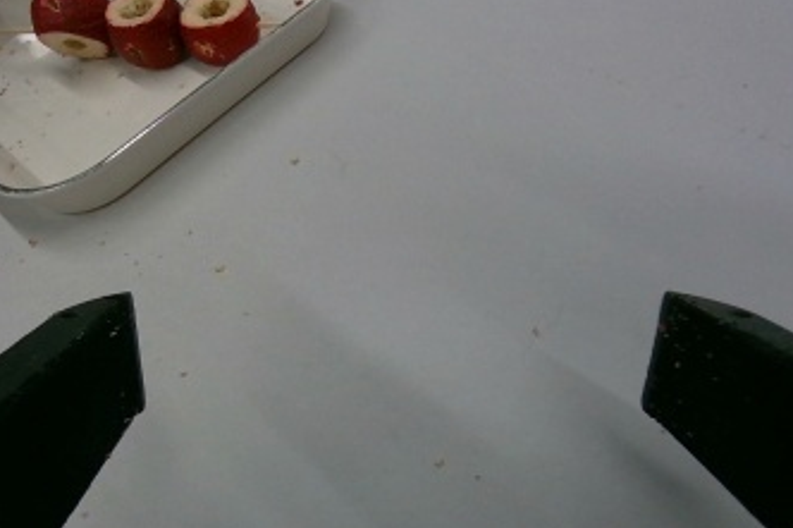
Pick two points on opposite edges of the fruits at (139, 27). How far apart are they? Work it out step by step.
Physical size ≈ 2.5 cm
Edge pixels: (108, 27), (177, 27)
Apparent size = 177 - 108 = 69 px
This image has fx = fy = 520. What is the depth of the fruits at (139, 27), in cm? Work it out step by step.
Distance = focal length · physical size / apparent size = 520 · 2.5 / 69 = 18.8 cm
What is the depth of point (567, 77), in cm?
16.7
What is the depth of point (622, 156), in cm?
14.6
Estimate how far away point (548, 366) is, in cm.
11.7
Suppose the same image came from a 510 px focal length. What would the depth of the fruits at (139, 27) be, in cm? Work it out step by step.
Distance = focal length · physical size / apparent size = 510 · 2.5 / 69 = 18.5 cm
